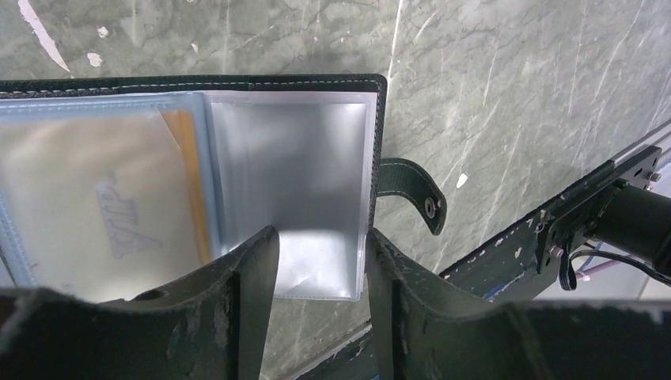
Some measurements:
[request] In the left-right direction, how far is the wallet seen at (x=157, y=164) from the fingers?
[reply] 5.4 centimetres to the left
